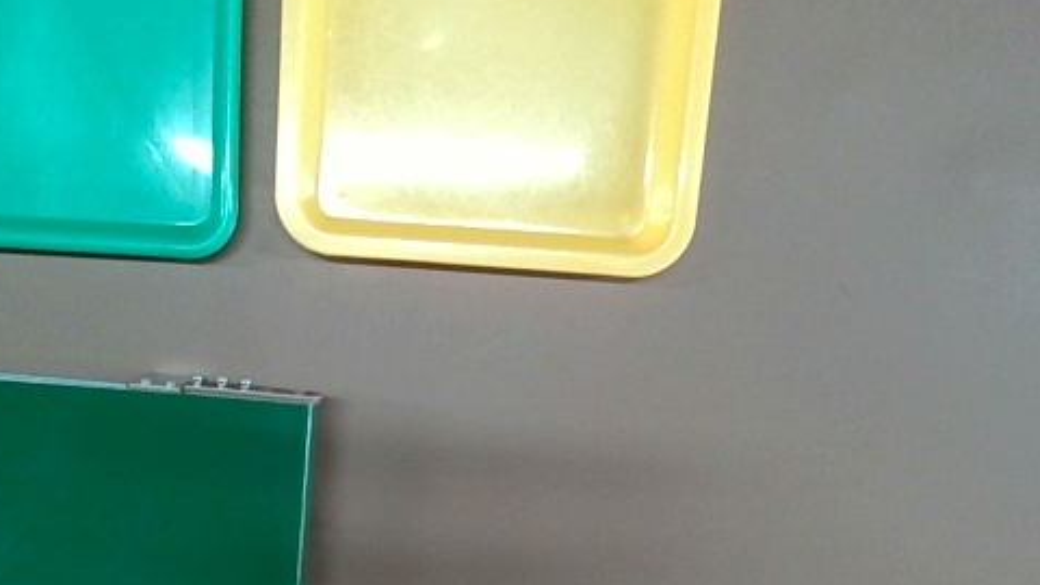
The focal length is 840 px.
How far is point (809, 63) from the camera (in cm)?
53.7
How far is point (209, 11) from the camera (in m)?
0.525
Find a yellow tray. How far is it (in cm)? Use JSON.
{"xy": [497, 81], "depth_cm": 53.6}
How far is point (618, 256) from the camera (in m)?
0.537
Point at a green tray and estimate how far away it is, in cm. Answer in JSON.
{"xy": [35, 48], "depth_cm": 52.9}
